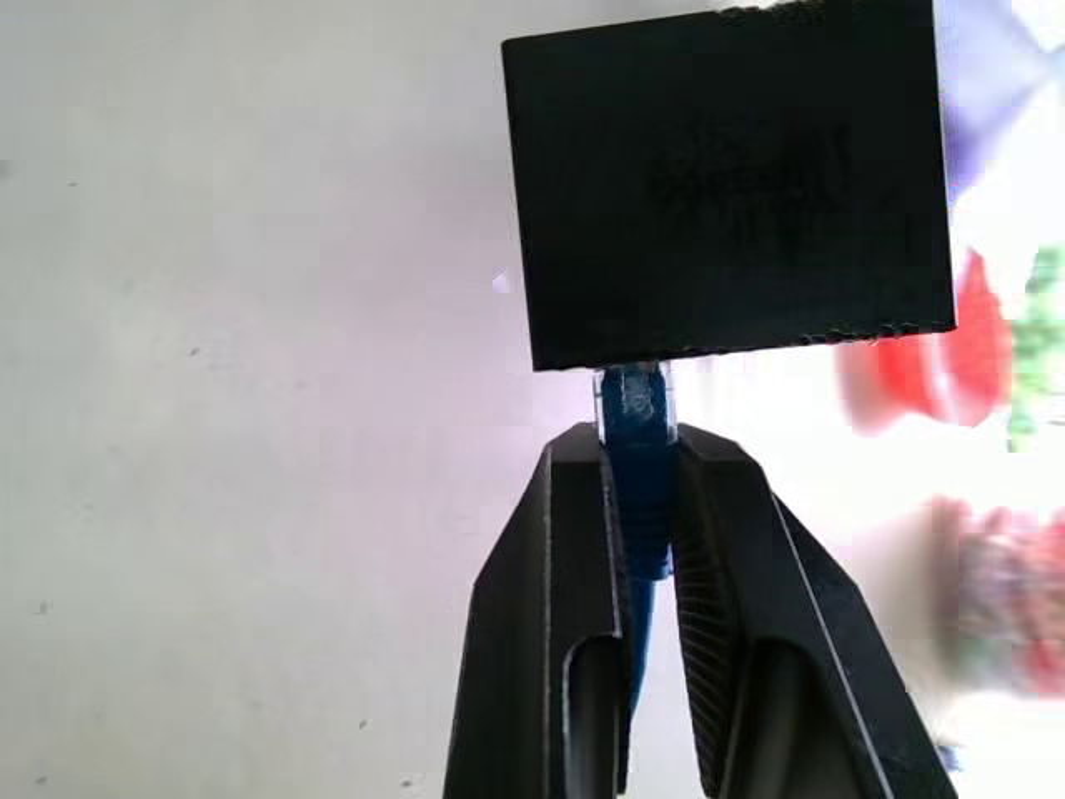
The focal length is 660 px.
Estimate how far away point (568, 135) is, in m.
0.08
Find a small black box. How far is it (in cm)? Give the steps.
Position in the image: (729, 182)
Edges: (518, 202), (942, 158)
Span in the image = √((942 - 518)² + (202 - 158)²) = 426 px
Actual span ≈ 4.9 cm
Distance = focal length × actual span / span in the image = 660 × 4.9 / 426 = 7.6 cm
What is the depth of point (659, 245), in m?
0.08
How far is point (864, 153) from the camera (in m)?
0.07
